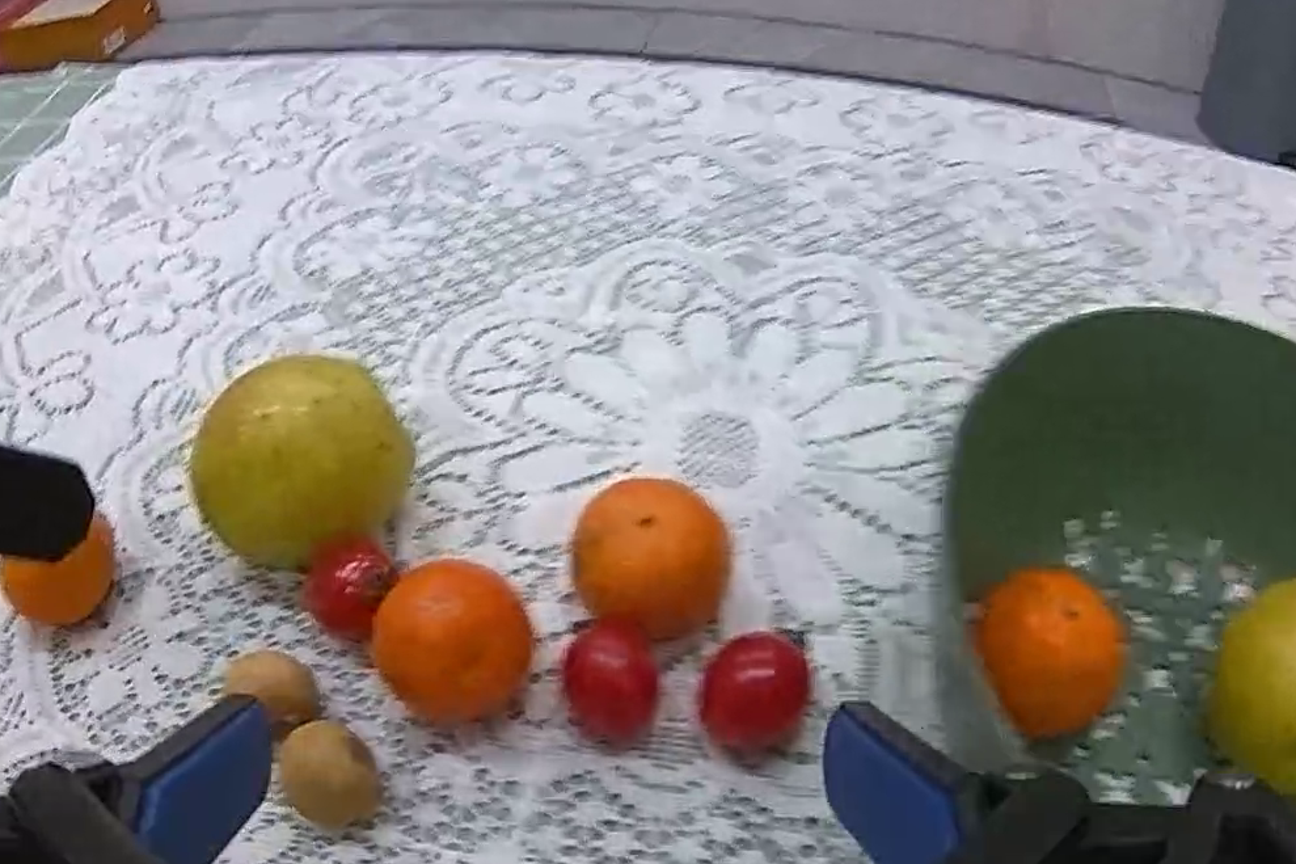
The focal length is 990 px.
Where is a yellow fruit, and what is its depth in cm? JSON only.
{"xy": [299, 463], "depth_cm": 28.0}
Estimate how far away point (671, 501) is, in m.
0.276
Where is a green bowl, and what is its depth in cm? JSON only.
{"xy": [1180, 456], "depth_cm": 27.4}
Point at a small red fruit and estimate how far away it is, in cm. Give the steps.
Pixel: (612, 670)
Edge pixels: (604, 621), (617, 743)
Span in the image = √((617 − 604)² + (743 − 621)²) = 123 px
Physical span ≈ 3.3 cm
Depth = focal length × physical span / span in the image = 990 × 3.3 / 123 = 26.6 cm
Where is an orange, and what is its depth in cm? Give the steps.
Pixel: (648, 539)
Edge pixels: (576, 525), (725, 584)
Span in the image = √((725 − 576)² + (584 − 525)²) = 160 px
Physical span ≈ 4.5 cm
Depth = focal length × physical span / span in the image = 990 × 4.5 / 160 = 27.8 cm
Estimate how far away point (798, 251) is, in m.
0.416
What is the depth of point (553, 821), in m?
0.253
